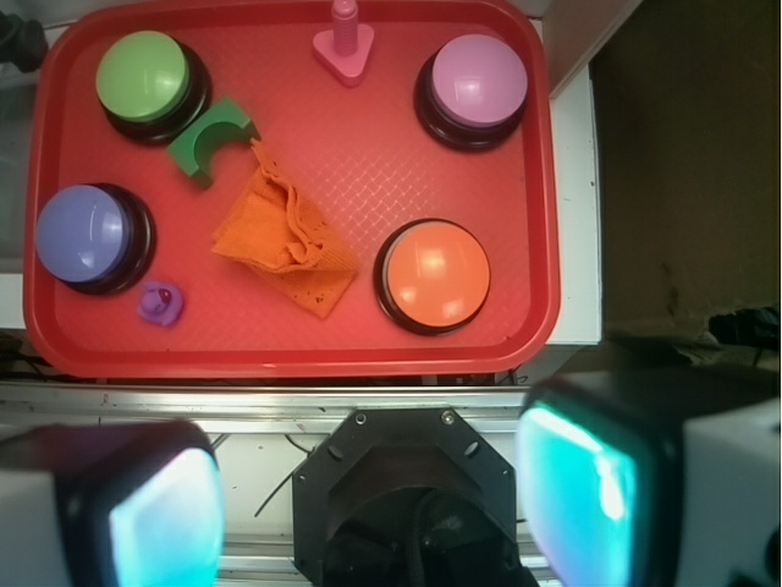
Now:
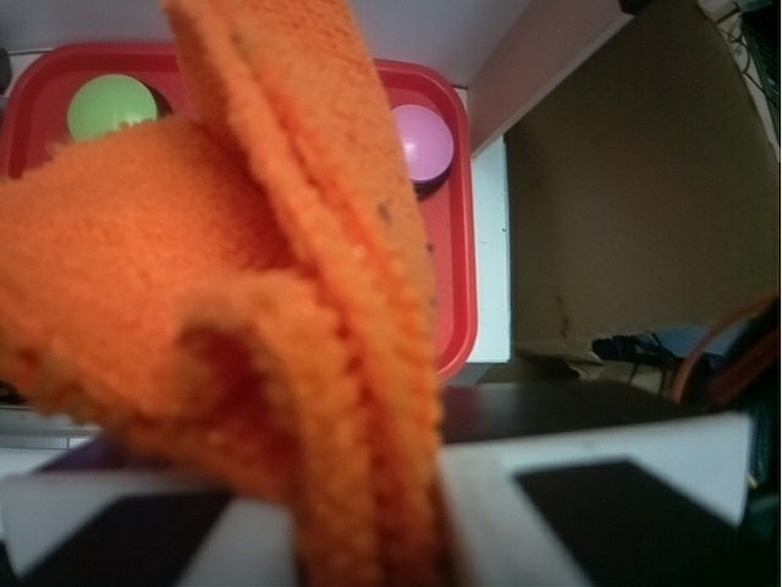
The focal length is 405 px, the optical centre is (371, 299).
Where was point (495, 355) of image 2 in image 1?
[583, 335]
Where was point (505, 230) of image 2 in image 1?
[594, 184]
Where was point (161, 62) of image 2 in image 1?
[195, 18]
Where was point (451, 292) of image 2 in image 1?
[528, 260]
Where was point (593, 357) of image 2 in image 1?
[709, 339]
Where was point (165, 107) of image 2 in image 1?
[195, 60]
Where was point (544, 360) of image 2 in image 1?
[643, 343]
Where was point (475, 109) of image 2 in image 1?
[553, 41]
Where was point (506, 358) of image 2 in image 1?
[596, 340]
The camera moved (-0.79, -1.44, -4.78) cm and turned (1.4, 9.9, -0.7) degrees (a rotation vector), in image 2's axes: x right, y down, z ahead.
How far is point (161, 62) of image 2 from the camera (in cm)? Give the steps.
Same point in image 1: (195, 18)
Lens distortion: too large to triangulate
Depth by eye ≈ 31.6 cm
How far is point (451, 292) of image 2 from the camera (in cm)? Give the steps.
Same point in image 1: (528, 260)
Lens distortion: small
Corrected for the turn = (528, 260) rotated by (-1.4, -9.9, 0.7) degrees = (452, 273)
Shift in y = 273 − 292 = -19 px
Pixels from centre = 273 − 299 = -26 px
Depth = (focal length × move down − pixels from centre × move ahead) ÷ shift = (405 × (-1.44) − (-26) × (-4.78)) ÷ (-19) = (-583.2 − 124.28) ÷ (-19) = -707.48 ÷ (-19) = 37.2 cm
